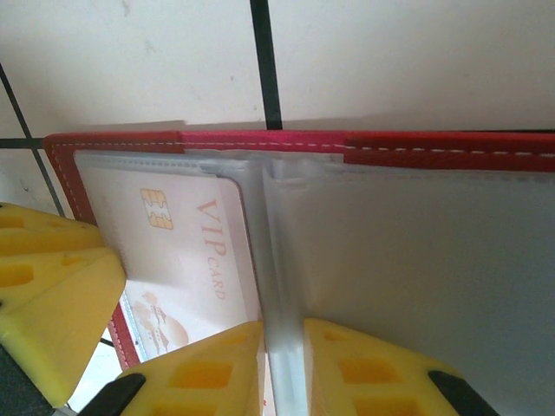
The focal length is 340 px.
### Figure out whether the VIP card located at column 182, row 251 lies left or right of the hand.
Left

### Measure the gap from the fingertips to the card holder located at column 260, row 140. Roughly is fine.
~5 cm

